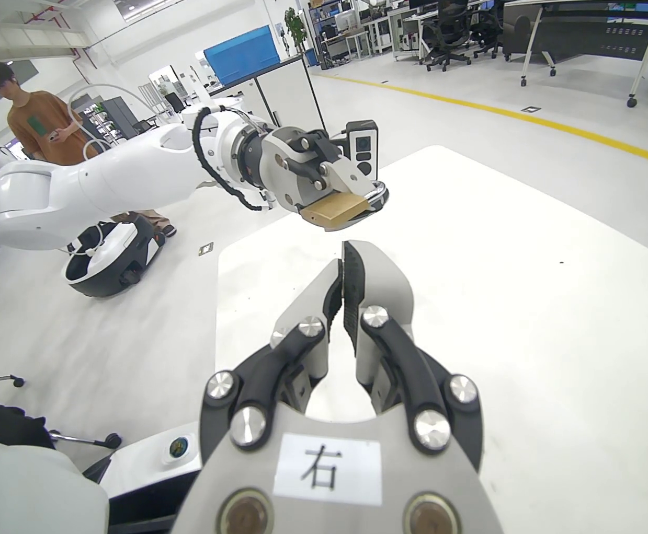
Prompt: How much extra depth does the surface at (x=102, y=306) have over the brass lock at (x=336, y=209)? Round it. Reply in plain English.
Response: The gap is 206 cm.

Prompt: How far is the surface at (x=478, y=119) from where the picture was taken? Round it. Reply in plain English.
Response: About 218 cm from the camera.

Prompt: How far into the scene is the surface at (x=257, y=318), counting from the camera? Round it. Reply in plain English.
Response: Its depth is about 43 cm.

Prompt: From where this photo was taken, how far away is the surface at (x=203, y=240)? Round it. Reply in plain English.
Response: Estimated at 234 cm.

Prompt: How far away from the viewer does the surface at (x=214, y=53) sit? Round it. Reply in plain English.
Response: Depth: 177 cm.

